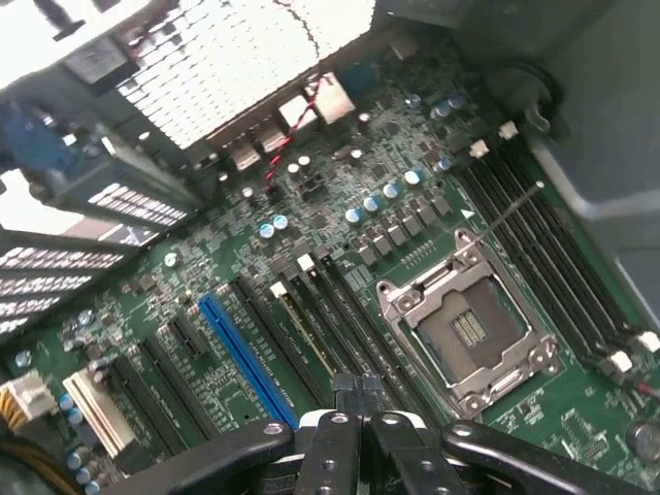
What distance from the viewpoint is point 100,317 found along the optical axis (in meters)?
0.232

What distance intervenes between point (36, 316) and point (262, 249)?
0.419ft

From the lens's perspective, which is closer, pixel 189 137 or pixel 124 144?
pixel 124 144

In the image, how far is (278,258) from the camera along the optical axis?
0.748 feet

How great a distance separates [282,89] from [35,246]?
129 mm

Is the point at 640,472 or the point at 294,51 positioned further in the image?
the point at 640,472

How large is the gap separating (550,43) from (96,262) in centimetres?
24.5

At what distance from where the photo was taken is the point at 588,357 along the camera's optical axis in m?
0.230

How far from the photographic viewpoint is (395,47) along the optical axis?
8.55 inches

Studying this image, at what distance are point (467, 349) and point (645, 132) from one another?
0.136 meters

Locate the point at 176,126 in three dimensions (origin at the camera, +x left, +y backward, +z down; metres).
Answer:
(0.066, -0.176, -0.055)

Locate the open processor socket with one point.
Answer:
[470,330]

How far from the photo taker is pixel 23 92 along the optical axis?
0.110 meters

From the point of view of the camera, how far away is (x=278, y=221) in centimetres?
22.9

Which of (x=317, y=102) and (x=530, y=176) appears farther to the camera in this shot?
(x=530, y=176)

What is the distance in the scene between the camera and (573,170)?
0.752 feet

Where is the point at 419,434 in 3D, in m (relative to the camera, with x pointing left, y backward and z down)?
(-0.023, -0.104, 0.047)

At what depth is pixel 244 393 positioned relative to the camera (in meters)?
0.232
